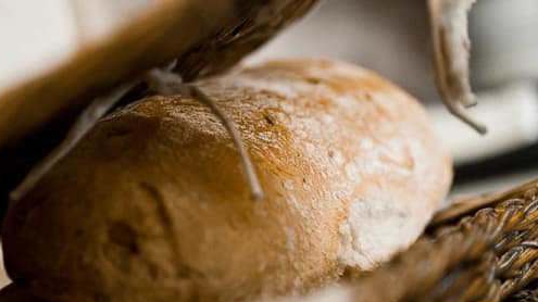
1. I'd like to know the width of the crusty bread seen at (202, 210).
~0.11 metres.
